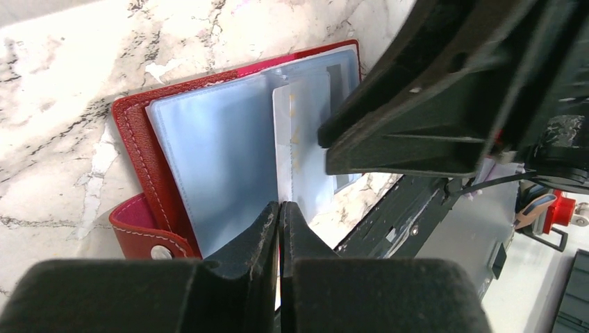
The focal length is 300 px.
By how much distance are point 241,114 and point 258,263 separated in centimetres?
9.3

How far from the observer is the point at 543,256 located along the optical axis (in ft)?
7.68

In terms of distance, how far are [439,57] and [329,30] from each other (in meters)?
0.08

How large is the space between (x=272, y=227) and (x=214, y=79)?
0.08 m

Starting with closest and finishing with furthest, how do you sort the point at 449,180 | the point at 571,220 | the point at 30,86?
the point at 30,86, the point at 449,180, the point at 571,220

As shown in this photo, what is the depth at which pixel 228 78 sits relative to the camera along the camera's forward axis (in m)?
0.15

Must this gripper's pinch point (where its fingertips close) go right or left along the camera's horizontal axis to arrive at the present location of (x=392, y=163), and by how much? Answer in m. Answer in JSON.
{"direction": "right", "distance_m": 0.060}

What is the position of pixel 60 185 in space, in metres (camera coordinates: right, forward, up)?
(-0.090, 0.113, -0.006)

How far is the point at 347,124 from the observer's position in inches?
6.99

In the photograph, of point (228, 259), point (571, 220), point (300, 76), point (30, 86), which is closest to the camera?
point (228, 259)

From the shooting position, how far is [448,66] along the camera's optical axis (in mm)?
128

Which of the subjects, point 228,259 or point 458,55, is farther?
point 458,55

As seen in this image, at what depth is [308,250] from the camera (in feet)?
0.28

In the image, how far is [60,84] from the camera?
0.11 meters

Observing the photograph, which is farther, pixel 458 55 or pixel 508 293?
pixel 508 293

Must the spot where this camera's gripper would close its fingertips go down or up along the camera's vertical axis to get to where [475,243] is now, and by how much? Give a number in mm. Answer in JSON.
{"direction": "down", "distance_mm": 120}

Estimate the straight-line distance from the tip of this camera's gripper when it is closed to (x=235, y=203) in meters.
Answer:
0.03

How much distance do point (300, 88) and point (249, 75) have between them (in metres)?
0.03

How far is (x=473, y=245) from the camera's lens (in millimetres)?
561

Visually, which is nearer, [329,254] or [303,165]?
[329,254]

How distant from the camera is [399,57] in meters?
0.16

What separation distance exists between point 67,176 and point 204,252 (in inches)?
2.68

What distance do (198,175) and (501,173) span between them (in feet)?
1.91

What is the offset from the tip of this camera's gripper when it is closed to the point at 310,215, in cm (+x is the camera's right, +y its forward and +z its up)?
(1.6, 5.4, -1.2)

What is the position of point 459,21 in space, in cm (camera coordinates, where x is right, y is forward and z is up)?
(7.8, 14.4, 7.2)

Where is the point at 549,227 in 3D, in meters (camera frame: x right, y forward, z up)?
(1.006, 1.189, -0.229)

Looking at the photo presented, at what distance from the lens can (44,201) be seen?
111mm
